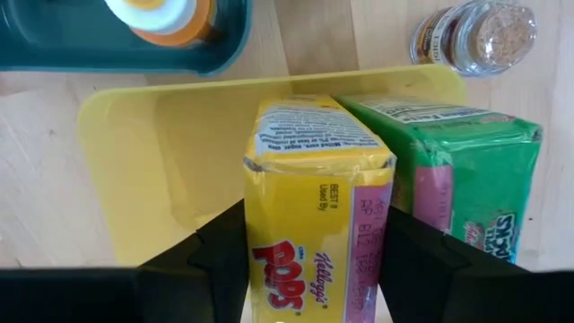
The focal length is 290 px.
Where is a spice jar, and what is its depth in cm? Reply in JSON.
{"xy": [474, 35], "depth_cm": 14.4}
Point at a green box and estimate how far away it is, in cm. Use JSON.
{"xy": [448, 170], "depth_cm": 8.8}
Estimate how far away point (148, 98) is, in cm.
19.4
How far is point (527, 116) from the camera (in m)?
0.22
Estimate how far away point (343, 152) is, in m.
0.07
